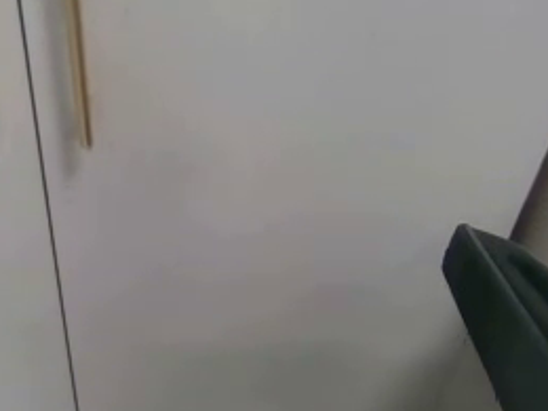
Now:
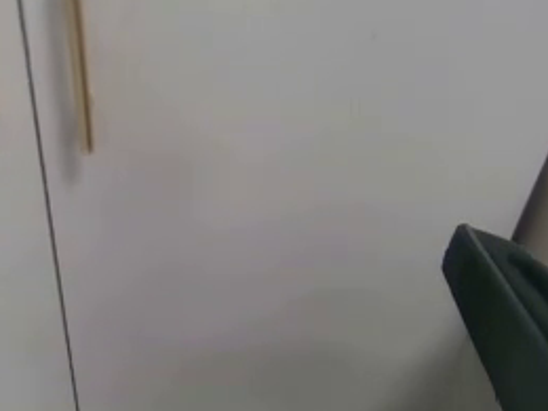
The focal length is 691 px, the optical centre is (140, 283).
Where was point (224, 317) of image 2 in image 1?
[223, 315]
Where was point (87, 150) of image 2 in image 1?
[86, 148]
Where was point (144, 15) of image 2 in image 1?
[143, 13]
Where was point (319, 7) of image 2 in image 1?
[319, 4]
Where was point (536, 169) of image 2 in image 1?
[535, 167]
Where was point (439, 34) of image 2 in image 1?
[439, 32]
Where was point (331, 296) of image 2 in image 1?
[331, 294]
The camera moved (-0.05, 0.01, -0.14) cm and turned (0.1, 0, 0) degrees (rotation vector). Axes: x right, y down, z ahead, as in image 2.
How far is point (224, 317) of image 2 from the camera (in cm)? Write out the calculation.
Same point in image 1: (223, 315)
Lens distortion: small
With the camera's turn undone = (223, 315) rotated by (-0.1, 0, 0) degrees = (223, 316)
Disparity in x = 223 - 224 = -1 px, too small to triangulate
Depth ≈ 65.4 cm
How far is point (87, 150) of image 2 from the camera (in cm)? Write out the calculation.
Same point in image 1: (86, 148)
Lens distortion: small
With the camera's turn undone = (86, 148) rotated by (-0.1, 0, 0) degrees = (86, 149)
Disparity in x = 86 - 87 = -1 px, too small to triangulate
Depth ≈ 50.3 cm
